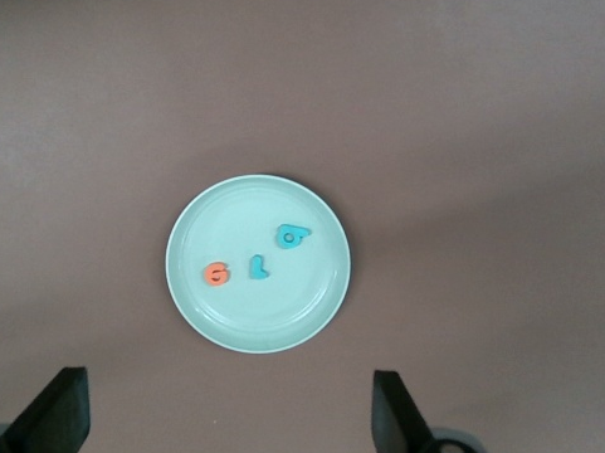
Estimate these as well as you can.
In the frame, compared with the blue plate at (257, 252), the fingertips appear lower.
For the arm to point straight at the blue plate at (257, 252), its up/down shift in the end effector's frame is 3.7 cm down.
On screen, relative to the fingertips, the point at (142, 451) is lower.
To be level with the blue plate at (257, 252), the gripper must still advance 37.6 cm.
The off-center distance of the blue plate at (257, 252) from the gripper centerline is 0.3 cm right.
